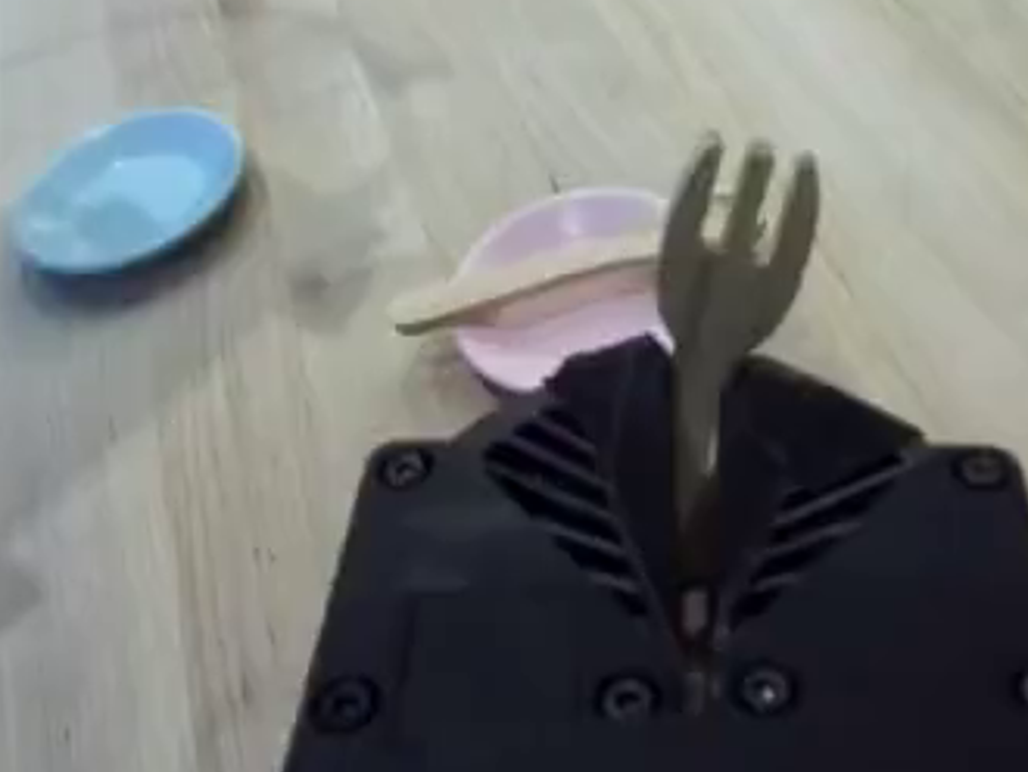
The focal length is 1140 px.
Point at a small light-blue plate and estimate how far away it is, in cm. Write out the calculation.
Pixel: (141, 182)
Opposite edges: (17, 247), (237, 137)
Apparent size = √((237 - 17)² + (247 - 137)²) = 246 px
Real size ≈ 7.8 cm
Distance = focal length · real size / apparent size = 1140 · 7.8 / 246 = 36.1 cm
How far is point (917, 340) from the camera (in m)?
0.31
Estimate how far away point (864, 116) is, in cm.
37.7
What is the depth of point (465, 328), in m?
0.32
